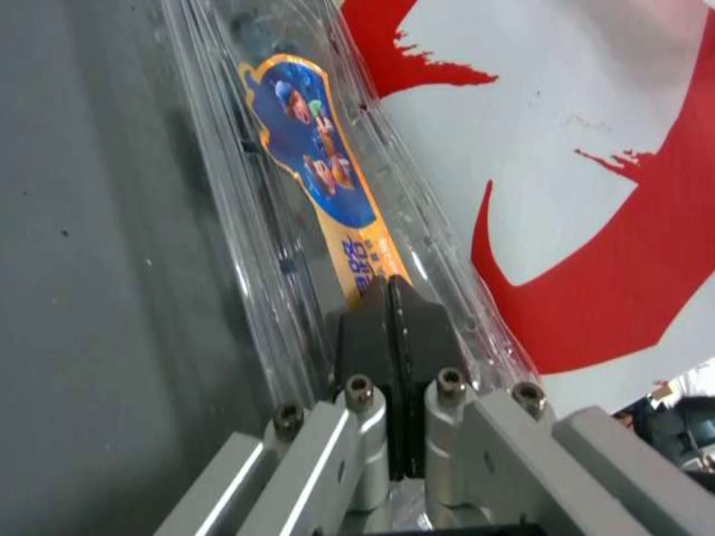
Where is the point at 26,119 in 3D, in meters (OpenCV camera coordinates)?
(-0.081, -0.028, 0.089)

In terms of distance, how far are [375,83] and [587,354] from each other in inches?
7.72

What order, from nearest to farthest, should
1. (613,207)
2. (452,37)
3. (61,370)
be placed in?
(61,370) → (613,207) → (452,37)

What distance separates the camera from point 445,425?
3.58 inches

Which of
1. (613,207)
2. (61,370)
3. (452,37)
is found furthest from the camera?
(452,37)

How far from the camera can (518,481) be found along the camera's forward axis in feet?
0.235

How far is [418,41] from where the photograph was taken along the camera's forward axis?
0.244 metres

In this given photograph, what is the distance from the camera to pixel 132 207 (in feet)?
0.326

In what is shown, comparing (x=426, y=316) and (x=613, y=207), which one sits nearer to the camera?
(x=426, y=316)

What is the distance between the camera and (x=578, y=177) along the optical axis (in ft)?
0.629

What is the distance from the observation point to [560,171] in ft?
0.645

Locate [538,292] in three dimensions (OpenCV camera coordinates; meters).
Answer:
(0.111, 0.009, 0.213)

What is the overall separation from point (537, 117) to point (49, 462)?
0.228 metres

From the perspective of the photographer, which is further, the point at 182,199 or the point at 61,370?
the point at 182,199

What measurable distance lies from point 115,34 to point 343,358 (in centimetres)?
11.3

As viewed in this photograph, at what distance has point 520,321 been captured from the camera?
22.2cm

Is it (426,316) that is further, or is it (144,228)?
(426,316)

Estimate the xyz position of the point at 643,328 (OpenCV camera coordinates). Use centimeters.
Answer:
(16.0, 2.4, 19.4)

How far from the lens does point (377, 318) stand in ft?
0.394

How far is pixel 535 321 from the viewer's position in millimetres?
216

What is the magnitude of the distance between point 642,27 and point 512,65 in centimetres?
5.9

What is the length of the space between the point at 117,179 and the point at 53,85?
26 mm
